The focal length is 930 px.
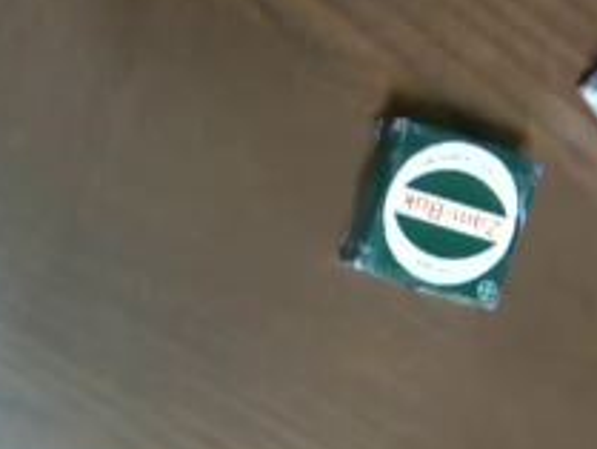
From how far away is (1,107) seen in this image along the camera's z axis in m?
0.36

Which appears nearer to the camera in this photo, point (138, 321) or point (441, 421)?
point (138, 321)

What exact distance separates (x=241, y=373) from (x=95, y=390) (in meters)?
0.06

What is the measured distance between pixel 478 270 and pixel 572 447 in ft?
0.35

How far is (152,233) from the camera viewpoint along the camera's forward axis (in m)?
0.38

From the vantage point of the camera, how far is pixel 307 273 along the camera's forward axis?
15.77 inches

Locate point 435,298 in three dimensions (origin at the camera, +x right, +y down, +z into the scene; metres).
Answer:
(0.056, 0.032, 0.419)

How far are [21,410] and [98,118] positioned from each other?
0.407 ft

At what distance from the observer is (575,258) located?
1.434 ft

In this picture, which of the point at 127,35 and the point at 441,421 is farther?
the point at 441,421

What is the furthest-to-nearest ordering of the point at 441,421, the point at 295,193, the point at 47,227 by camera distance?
the point at 441,421, the point at 295,193, the point at 47,227

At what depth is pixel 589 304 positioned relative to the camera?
44.1cm

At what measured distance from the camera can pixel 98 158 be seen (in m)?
0.37

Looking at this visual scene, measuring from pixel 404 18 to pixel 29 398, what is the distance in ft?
0.72

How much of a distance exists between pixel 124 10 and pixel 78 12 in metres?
0.02

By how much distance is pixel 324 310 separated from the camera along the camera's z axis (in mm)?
404

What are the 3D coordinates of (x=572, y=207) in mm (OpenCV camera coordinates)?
(113, -7, 435)

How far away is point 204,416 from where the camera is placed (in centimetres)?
39.2

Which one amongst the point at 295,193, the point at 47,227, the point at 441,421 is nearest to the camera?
the point at 47,227

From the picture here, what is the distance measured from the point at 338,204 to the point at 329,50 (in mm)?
63

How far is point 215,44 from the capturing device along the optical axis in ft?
1.25

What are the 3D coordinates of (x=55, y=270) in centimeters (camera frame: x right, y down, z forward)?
(-9.9, 1.8, 36.8)
